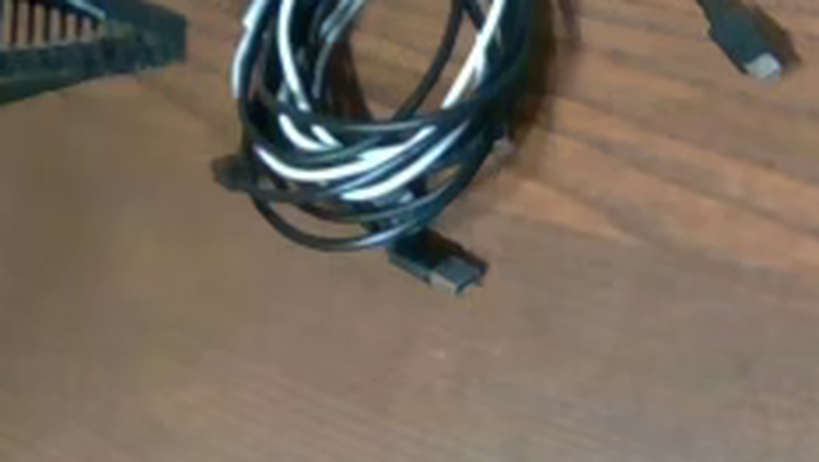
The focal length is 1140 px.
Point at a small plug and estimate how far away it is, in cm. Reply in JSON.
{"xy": [425, 253], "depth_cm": 38.9}
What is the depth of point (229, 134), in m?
0.44
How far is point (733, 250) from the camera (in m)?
0.35
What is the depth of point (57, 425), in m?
0.45
